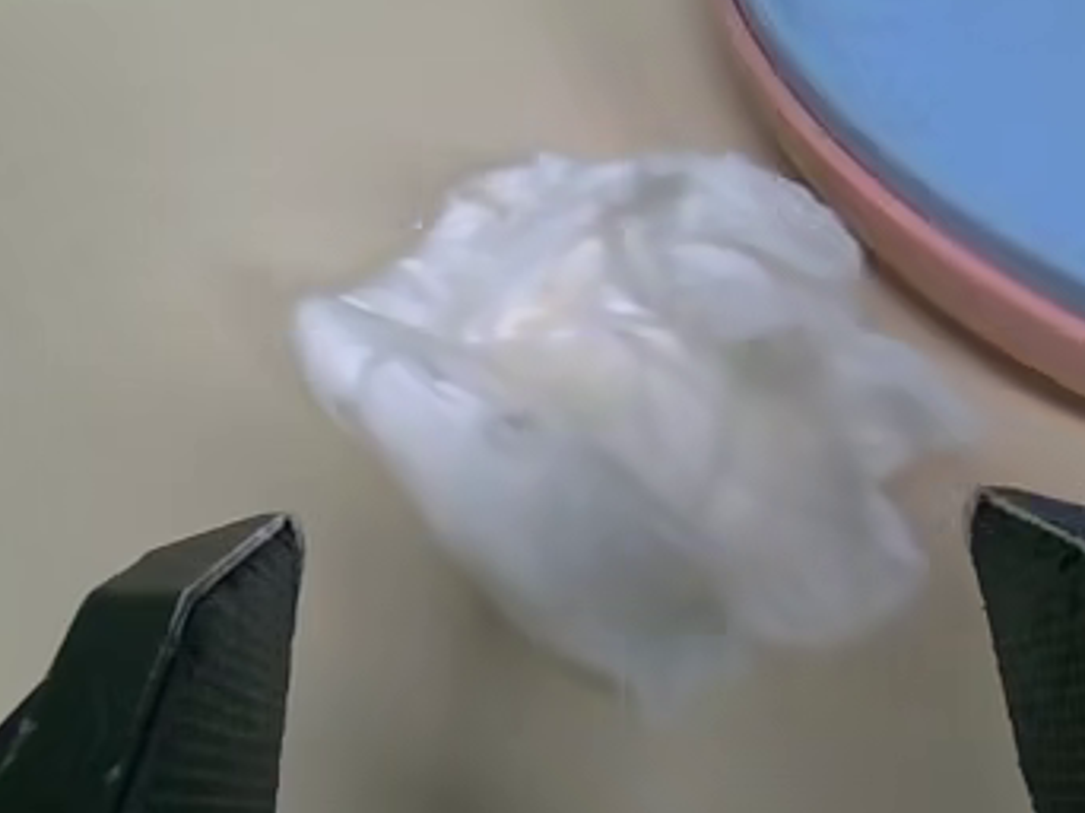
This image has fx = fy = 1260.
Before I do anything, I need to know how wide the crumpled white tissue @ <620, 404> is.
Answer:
2.5 inches
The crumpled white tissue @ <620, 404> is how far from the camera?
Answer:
About 6.0 inches from the camera.
